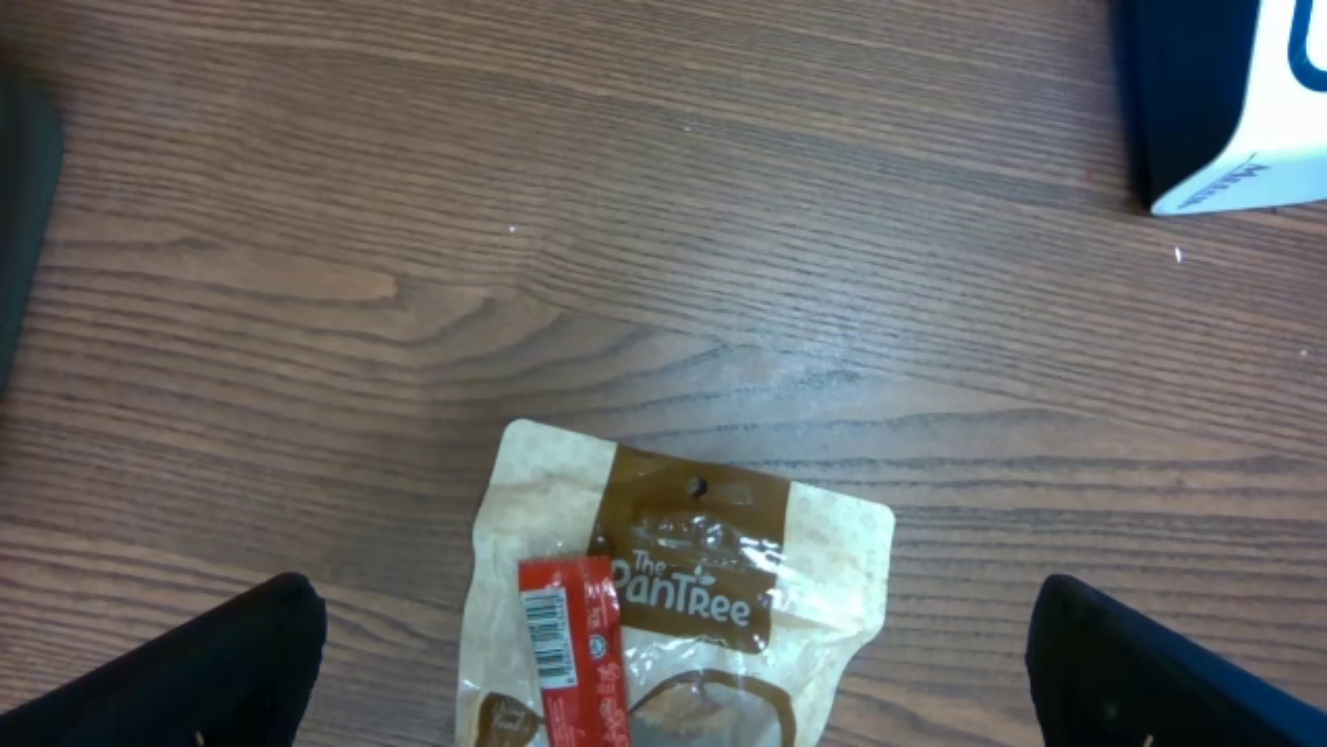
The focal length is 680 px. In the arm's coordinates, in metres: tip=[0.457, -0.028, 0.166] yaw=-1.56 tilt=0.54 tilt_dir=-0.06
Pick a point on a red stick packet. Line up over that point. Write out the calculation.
Red stick packet: pixel (569, 594)
Spot straight below the gripper: (643, 499)
Offset right in the image ≈ -0.025 m
Offset up in the image ≈ -0.031 m
Image right, in the arm's axes = (cos(yaw), sin(yaw)) = (cos(-1.56), sin(-1.56)) = (0.011, -1.000)
Image up, in the arm's axes = (-sin(yaw), cos(yaw)) = (1.000, 0.011)
Move = offset right × image right + offset up × image up = -0.025 × (0.011, -1.000) + (-0.031) × (1.000, 0.011) = (-0.031, 0.025) m
New position = tip + move = (0.457, -0.028) + (-0.031, 0.025) = (0.426, -0.003) m
Distance to move = √((-0.031)² + 0.025²) = 0.040 m
Lined up before moving (within 0.02 m)? 0.040 ≥ 0.02, so no
